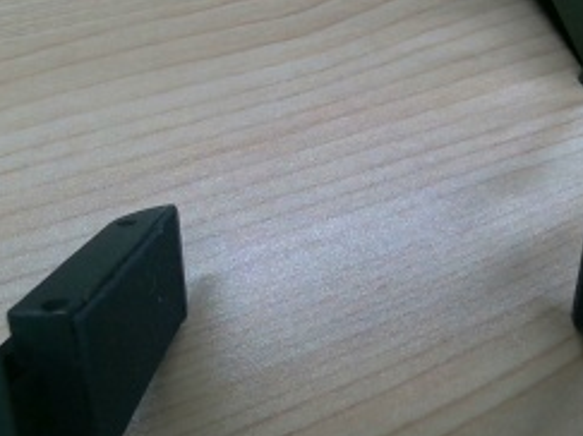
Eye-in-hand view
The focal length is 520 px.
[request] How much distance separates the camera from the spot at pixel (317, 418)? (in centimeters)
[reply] 9.8 centimeters
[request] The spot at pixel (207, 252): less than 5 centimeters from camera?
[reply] nope
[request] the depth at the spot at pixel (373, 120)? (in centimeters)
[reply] 12.8 centimeters
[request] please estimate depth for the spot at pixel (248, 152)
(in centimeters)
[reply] 12.5 centimeters
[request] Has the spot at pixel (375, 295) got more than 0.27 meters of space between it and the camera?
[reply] nope
